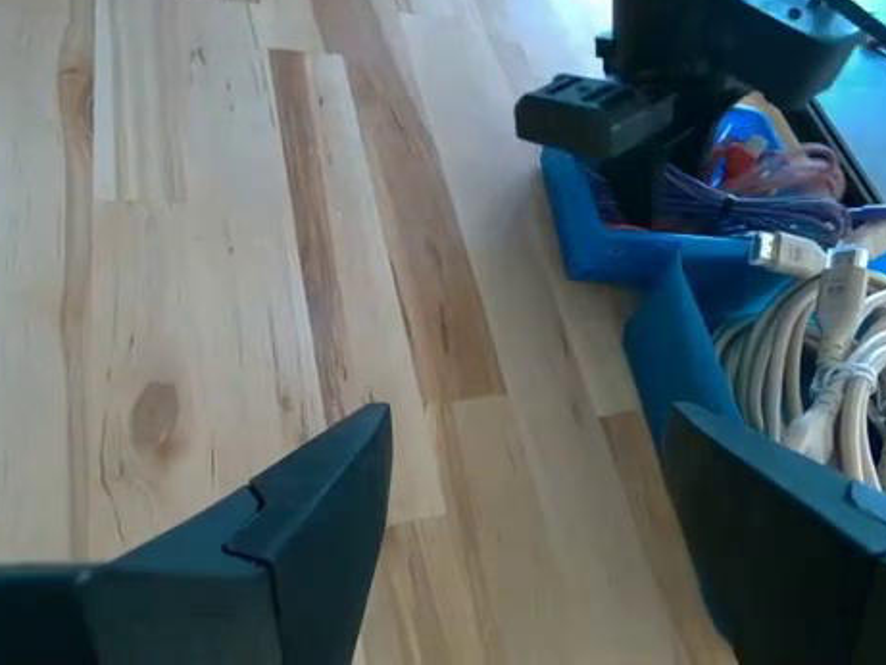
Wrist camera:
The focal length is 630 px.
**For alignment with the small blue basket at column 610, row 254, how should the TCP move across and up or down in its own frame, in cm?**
5.6 right and 2.8 down

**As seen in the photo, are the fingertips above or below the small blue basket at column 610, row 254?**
below

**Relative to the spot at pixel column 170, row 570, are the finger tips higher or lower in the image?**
higher

